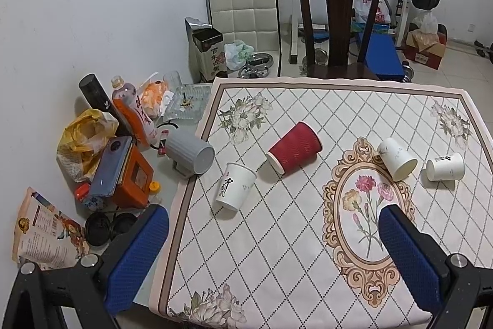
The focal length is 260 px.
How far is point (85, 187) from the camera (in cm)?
49.6
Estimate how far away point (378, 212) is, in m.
0.514
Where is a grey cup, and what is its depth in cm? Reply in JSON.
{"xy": [192, 154], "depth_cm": 56.3}
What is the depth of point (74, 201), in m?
0.502
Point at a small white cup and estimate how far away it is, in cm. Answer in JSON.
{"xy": [442, 169], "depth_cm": 50.9}
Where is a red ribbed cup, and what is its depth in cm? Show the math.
Pixel: (299, 146)
Opposite edges: (275, 168), (314, 132)
Size in the image = √((314 - 275)² + (168 - 132)²) = 53 px
Actual size ≈ 11.9 cm
Distance = focal length × actual size / size in the image = 260 × 11.9 / 53 = 58.4 cm
